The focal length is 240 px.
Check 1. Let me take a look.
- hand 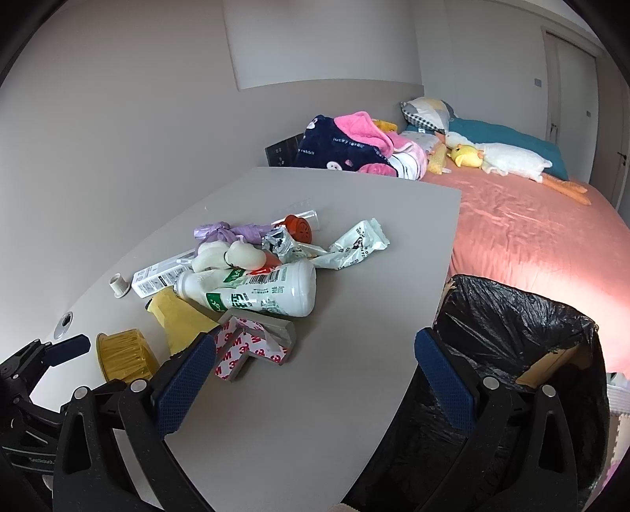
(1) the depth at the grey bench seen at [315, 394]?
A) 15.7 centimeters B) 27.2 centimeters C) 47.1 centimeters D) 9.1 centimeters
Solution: A)
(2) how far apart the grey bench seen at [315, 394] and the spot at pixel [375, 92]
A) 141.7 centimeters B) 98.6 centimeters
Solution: A)
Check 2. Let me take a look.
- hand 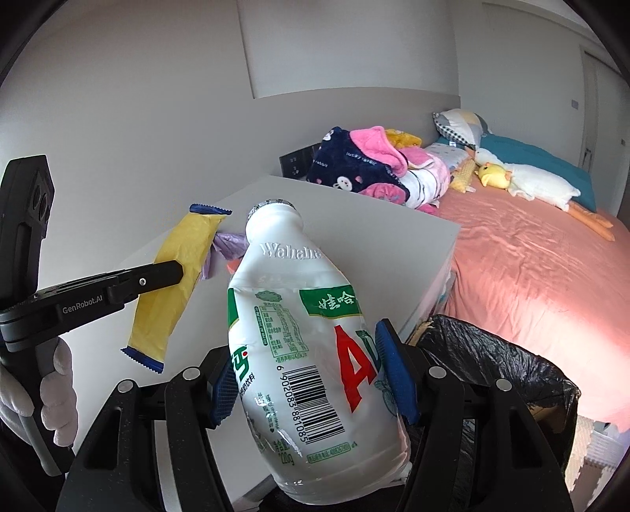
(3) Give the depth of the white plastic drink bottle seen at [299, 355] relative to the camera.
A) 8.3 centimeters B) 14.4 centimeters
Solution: A)
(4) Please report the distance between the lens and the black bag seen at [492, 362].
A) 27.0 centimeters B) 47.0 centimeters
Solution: A)
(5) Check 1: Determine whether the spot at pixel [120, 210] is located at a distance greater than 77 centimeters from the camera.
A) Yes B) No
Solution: B)
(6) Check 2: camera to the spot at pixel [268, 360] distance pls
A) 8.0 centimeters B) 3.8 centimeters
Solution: A)
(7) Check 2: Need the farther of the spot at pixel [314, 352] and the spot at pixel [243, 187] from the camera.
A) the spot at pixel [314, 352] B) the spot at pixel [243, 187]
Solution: B)
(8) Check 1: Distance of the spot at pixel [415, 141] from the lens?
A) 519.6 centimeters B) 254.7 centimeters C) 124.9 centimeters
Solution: C)
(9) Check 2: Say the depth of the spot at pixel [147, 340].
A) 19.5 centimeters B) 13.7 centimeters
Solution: B)
